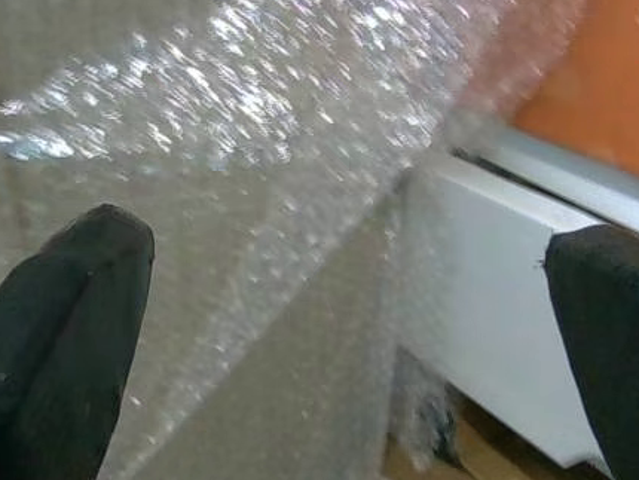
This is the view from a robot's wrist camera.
Input: Guess how far pixel (412,36) is from the lens.
Output: Approximately 0.23 meters
Input: Please tell me the depth of pixel (601,156) as seen from the camera.
Output: Approximately 0.31 meters
Input: Depth estimate for pixel (636,240), please.
Output: Approximately 0.09 meters
Input: Need the closer of pixel (489,452) and pixel (225,76) to the camera.
Output: Pixel (225,76)
Input: Camera distance of pixel (286,30)?
Output: Approximately 0.22 meters
Input: What's the depth to pixel (171,248)?
Output: Approximately 0.24 meters
Input: Can you estimate how far pixel (489,452) is from pixel (636,240)?
Output: Approximately 0.41 meters
